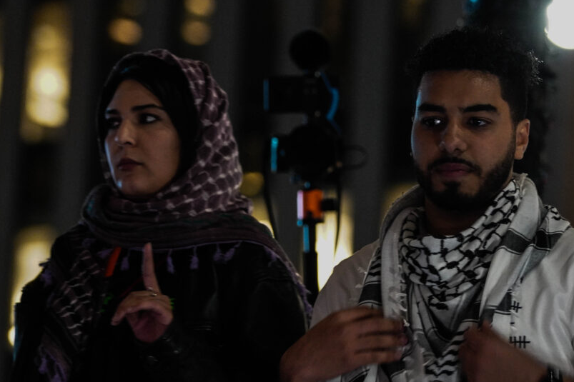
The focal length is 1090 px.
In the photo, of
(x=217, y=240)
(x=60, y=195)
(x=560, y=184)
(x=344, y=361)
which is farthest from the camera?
(x=60, y=195)

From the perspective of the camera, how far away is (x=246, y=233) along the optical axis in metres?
3.38

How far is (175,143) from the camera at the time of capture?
11.5 ft

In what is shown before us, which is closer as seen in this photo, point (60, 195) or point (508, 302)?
point (508, 302)

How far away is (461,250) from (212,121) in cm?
118

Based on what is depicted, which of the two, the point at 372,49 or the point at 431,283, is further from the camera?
the point at 372,49

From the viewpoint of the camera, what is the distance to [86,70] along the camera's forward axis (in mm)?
19283

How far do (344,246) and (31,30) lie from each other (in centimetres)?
770

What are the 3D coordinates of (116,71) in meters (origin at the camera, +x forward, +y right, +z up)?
(3.65, -0.57, 0.40)

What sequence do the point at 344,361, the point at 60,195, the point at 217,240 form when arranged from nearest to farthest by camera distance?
the point at 344,361 < the point at 217,240 < the point at 60,195

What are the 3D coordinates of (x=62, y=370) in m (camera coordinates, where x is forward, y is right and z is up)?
(3.26, -0.67, -0.54)

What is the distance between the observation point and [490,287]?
2.56m

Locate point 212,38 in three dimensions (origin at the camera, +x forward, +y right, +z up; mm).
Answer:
(18288, -1245, 2549)

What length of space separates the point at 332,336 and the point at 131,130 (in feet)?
4.06

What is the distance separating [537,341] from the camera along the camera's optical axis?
2.52 metres

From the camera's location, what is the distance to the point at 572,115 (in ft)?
49.7

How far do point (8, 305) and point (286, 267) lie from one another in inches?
641

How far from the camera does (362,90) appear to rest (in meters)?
16.8

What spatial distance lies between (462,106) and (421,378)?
70cm

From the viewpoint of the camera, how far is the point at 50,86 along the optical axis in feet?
65.3

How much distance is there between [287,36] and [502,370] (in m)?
15.8

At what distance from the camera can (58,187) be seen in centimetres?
1904

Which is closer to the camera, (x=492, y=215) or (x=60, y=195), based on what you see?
(x=492, y=215)
